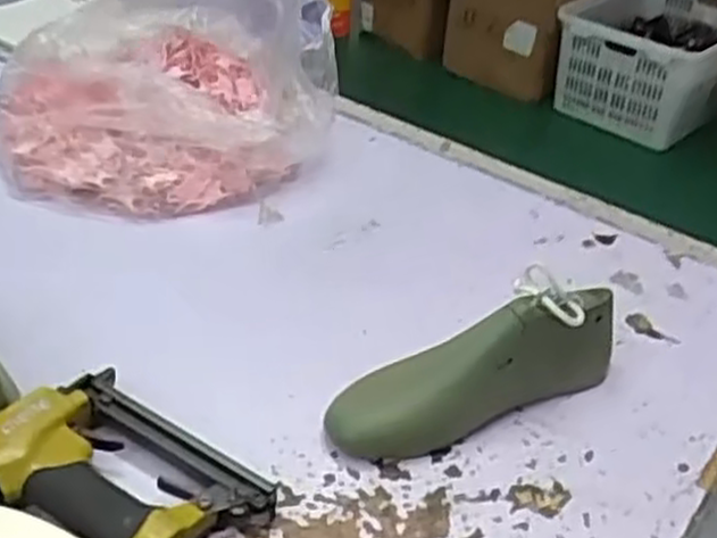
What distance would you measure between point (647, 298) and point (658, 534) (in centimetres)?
27.0

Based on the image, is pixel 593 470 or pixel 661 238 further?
pixel 661 238

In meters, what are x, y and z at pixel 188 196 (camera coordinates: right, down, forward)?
(-0.178, -0.076, 0.919)

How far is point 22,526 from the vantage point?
22.14 inches

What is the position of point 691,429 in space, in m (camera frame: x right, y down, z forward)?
(0.262, 0.126, 0.726)

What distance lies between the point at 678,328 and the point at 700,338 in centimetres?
2.0

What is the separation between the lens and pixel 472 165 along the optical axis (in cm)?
103.7

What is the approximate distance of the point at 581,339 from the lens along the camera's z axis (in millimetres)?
716

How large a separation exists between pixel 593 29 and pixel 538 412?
2.085 metres

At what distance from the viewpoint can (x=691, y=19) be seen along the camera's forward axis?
105.36 inches

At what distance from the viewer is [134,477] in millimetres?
631

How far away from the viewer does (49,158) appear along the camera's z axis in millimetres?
922

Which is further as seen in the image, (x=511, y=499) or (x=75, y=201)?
(x=75, y=201)

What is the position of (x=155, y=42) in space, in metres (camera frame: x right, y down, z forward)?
(-0.261, -0.290, 1.116)

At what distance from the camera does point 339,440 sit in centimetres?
66.9

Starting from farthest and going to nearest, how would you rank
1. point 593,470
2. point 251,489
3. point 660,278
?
point 660,278, point 593,470, point 251,489

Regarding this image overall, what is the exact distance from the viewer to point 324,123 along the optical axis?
1.027 m

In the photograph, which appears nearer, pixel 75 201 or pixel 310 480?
pixel 310 480

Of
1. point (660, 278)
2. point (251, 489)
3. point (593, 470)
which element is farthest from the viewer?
point (660, 278)

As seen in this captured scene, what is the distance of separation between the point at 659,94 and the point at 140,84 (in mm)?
1873

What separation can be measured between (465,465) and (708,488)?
0.177 m

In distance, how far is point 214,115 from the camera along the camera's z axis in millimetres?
931

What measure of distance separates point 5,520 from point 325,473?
0.730ft
